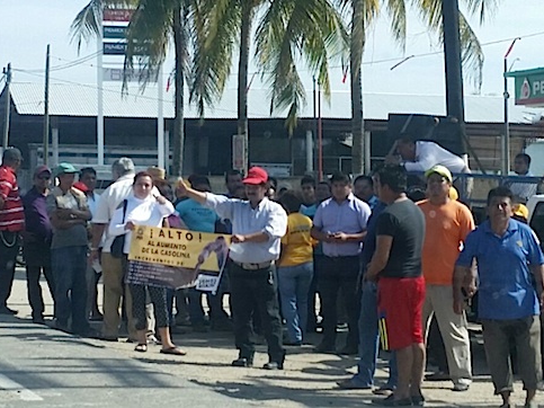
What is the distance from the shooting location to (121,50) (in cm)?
4524

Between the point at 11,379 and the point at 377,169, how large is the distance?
3.61 meters

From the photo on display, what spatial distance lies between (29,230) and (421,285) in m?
6.38

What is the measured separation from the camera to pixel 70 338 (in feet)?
42.8

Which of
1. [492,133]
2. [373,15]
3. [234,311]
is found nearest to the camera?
[234,311]

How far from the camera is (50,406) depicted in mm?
9016

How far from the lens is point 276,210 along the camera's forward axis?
11399 millimetres

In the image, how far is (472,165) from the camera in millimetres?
21827

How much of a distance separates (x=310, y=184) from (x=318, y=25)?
10.5 m

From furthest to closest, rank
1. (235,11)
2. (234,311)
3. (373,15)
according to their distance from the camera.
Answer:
(235,11)
(373,15)
(234,311)

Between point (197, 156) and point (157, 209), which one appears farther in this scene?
point (197, 156)

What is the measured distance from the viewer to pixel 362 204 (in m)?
13.0

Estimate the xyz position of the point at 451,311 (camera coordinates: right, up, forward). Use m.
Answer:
(1.58, -0.95, 10.50)

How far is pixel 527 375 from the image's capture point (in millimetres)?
9504

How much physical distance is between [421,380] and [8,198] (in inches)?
274

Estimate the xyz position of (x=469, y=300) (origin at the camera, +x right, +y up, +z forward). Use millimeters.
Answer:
(1877, -917, 11350)

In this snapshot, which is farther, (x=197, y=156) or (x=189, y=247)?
(x=197, y=156)

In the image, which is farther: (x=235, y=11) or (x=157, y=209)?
(x=235, y=11)

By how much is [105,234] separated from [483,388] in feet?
14.6

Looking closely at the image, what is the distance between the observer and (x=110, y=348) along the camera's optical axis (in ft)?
41.3

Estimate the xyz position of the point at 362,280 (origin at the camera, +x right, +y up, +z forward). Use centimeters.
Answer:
(85, -71, 1122)

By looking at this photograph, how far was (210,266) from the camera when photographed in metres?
12.3

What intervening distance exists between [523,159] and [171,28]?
16006mm
